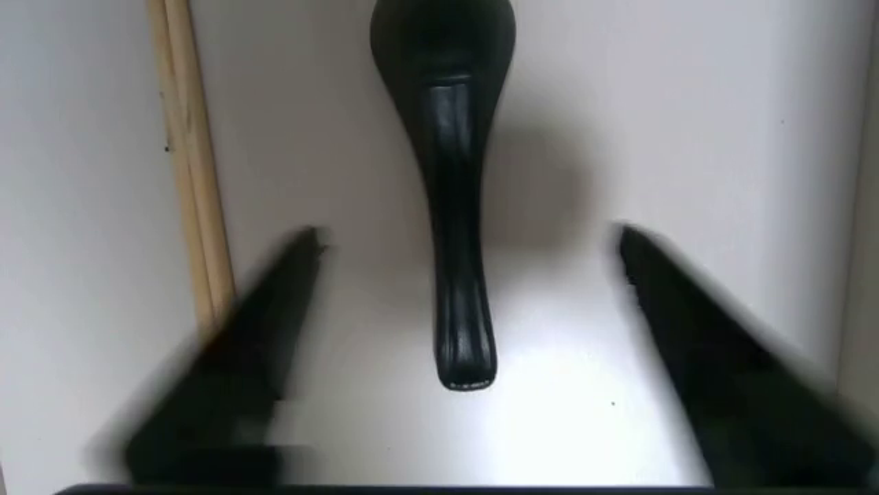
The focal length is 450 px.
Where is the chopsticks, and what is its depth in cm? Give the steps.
Location: (192, 179)
Edges: (173, 168), (214, 162)
Apparent span = √((214 − 173)² + (168 − 162)²) = 41 px
Real span ≈ 1.6 cm
Distance = focal length × real span / apparent span = 450 × 1.6 / 41 = 17.6 cm
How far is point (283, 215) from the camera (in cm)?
17.8
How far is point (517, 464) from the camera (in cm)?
20.3
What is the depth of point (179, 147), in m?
0.171
